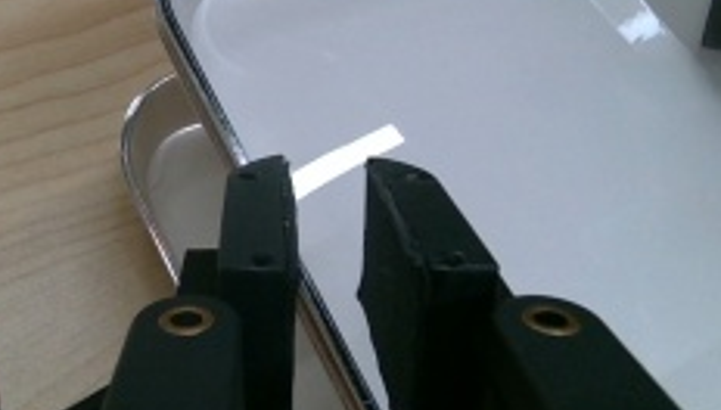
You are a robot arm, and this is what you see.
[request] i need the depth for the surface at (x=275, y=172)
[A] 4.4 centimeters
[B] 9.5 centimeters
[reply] [B] 9.5 centimeters
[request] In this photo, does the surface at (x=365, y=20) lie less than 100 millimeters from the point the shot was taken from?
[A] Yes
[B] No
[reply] [B] No
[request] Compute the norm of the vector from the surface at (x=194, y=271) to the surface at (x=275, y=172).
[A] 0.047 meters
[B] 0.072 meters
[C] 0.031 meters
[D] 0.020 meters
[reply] [D] 0.020 meters
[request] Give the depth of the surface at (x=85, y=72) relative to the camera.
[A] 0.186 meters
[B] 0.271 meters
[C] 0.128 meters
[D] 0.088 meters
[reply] [A] 0.186 meters
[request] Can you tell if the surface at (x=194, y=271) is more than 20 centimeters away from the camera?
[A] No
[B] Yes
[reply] [A] No
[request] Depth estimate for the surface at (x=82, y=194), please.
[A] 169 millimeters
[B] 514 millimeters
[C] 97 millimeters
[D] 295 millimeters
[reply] [A] 169 millimeters
